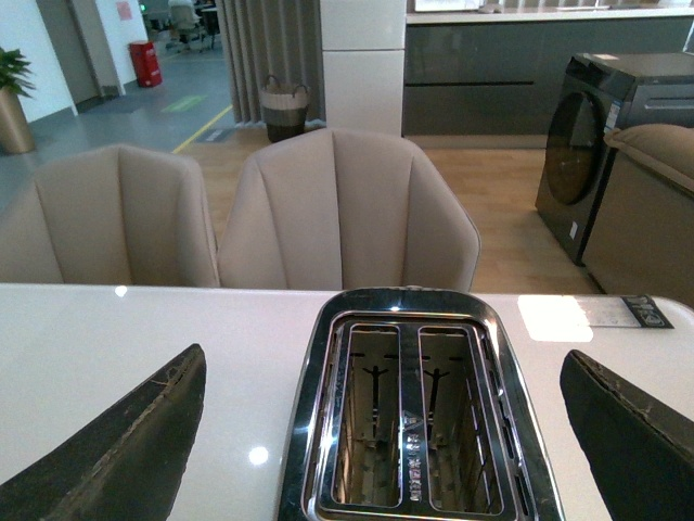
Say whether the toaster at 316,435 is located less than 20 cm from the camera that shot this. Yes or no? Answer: no
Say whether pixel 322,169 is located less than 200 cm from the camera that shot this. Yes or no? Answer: yes
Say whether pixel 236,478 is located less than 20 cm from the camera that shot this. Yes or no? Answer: no
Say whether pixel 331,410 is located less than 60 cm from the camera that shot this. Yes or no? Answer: yes
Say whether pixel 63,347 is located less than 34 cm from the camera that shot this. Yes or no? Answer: no
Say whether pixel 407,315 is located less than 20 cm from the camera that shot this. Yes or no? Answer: no
